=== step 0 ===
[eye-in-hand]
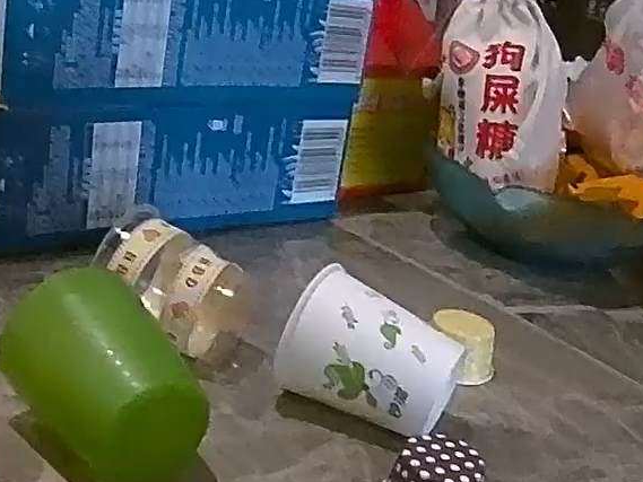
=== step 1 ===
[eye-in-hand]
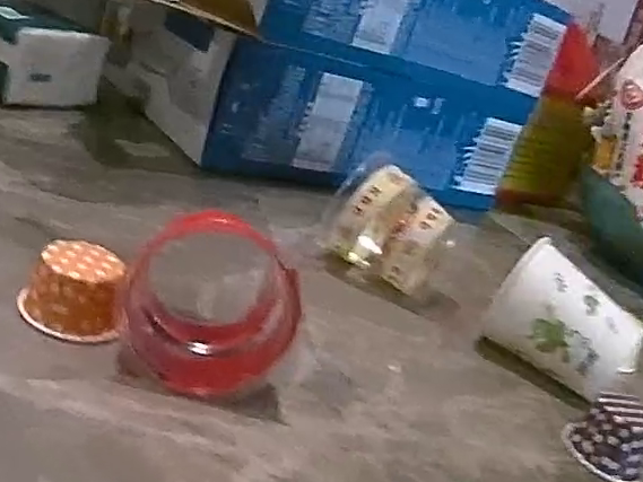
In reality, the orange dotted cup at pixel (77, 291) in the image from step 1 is 41 mm wide.
